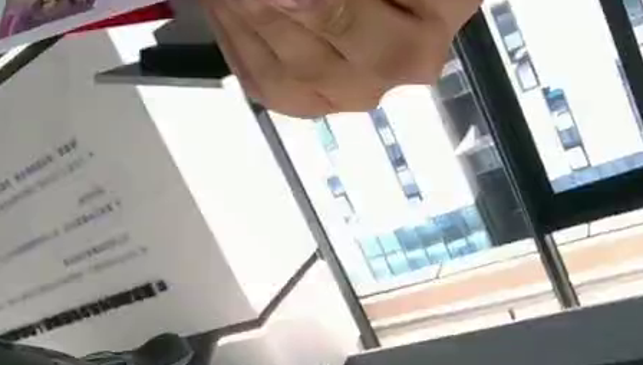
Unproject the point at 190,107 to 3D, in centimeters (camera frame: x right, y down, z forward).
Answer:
(-74.7, -42.2, 350.4)

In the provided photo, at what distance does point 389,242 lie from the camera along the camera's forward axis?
13.304 ft

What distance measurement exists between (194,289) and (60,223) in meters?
0.93

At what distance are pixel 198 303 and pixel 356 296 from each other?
119.7 cm

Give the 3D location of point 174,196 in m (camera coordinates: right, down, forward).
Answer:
(-0.800, 0.075, 3.316)

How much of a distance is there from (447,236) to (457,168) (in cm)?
43.6

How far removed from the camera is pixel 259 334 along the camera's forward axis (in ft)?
11.01

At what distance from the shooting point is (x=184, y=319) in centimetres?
352.7

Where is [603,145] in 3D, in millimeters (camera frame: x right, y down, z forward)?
(1419, -176, 3328)

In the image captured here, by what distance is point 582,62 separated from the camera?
3267mm

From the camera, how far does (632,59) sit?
3157mm

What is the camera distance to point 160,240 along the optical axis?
11.234 feet

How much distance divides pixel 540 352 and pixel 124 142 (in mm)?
2464

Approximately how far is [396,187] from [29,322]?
2.56 metres

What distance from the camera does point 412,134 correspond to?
12.561 feet

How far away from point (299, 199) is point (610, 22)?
6.373ft

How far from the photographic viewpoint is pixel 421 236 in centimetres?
398.4

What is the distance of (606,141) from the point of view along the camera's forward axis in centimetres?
331.5
